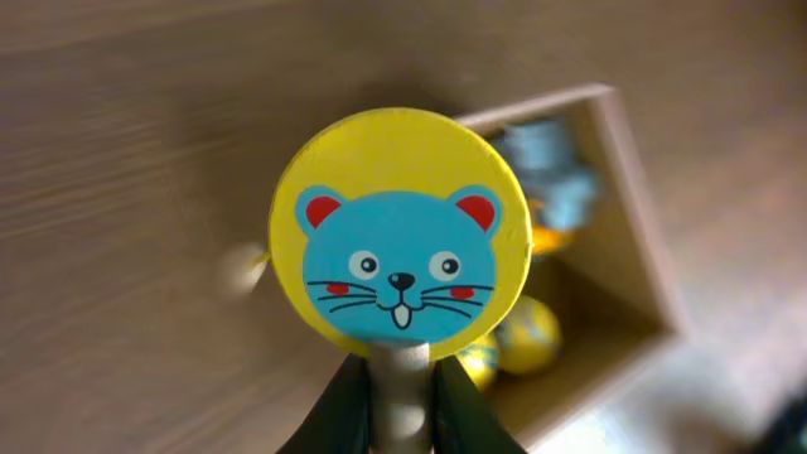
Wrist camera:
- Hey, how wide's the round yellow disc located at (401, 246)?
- The round yellow disc located at (401, 246): about 49 mm.
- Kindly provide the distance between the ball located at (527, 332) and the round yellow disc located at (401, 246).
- The distance is about 238 mm.
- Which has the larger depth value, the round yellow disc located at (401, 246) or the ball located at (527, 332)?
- Looks like the ball.
